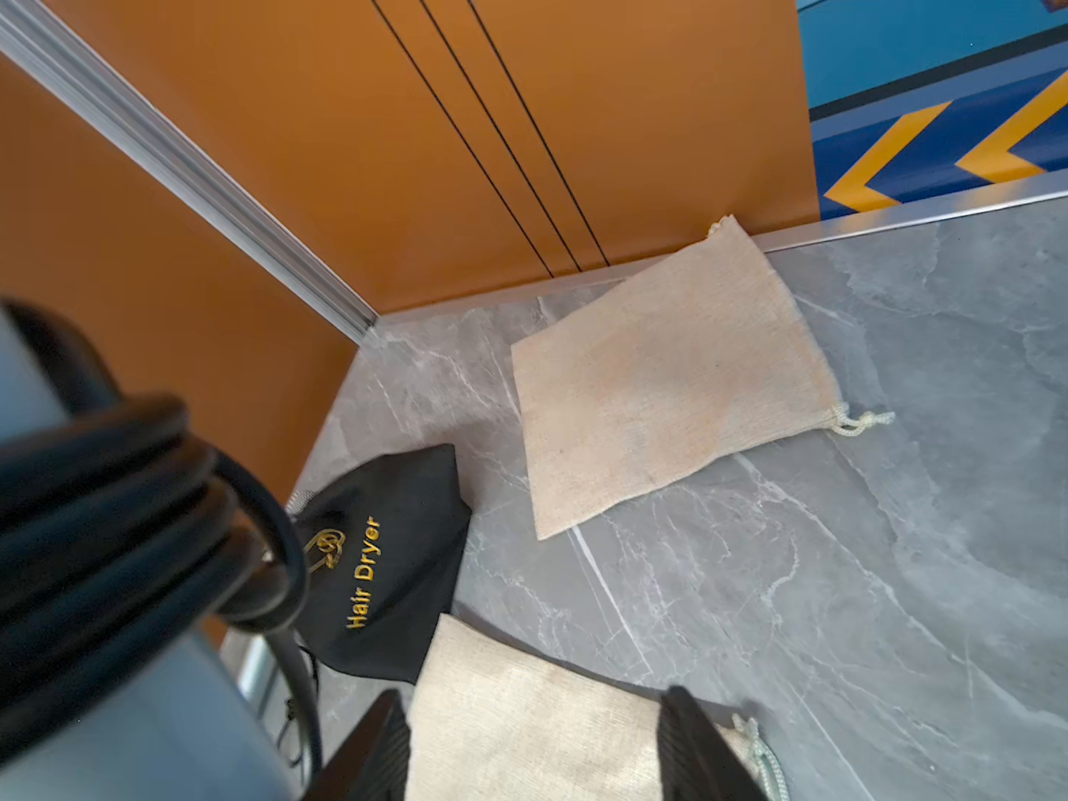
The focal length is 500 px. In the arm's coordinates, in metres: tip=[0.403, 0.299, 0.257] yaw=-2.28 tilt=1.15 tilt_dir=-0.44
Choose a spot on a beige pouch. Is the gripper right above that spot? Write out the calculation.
Beige pouch: at (678, 373)
Going straight down, the gripper lands at: (536, 715)
Error right in the picture ≈ -0.004 m
Error up in the picture ≈ 0.256 m
Picture right, in the arm's axes = (cos(yaw), sin(yaw)) = (cos(-2.28), sin(-2.28)) = (-0.651, -0.759)
Picture up, in the arm's axes = (-sin(yaw), cos(yaw)) = (0.759, -0.651)
Move = error right * picture right + error up * picture up = -0.004 * (-0.651, -0.759) + 0.256 * (0.759, -0.651) = (0.197, -0.164) m
New position = tip + move = (0.403, 0.299) + (0.197, -0.164) = (0.600, 0.135) m
Distance to move = sqrt(0.197^2 + (-0.164)^2) = 0.256 m
Lined up (within 0.02 m)? 0.256 >= 0.02, so no
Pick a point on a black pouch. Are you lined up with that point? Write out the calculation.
Black pouch: at (383, 526)
Going straight down, the gripper lands at: (536, 715)
Error right in the picture ≈ -0.241 m
Error up in the picture ≈ 0.160 m
Picture right, in the arm's axes = (cos(yaw), sin(yaw)) = (cos(-2.28), sin(-2.28)) = (-0.651, -0.759)
Picture up, in the arm's axes = (-sin(yaw), cos(yaw)) = (0.759, -0.651)
Move = error right * picture right + error up * picture up = -0.241 * (-0.651, -0.759) + 0.160 * (0.759, -0.651) = (0.278, 0.079) m
New position = tip + move = (0.403, 0.299) + (0.278, 0.079) = (0.681, 0.378) m
Distance to move = sqrt(0.278^2 + 0.079^2) = 0.289 m
Lined up (within 0.02 m)? 0.289 >= 0.02, so no
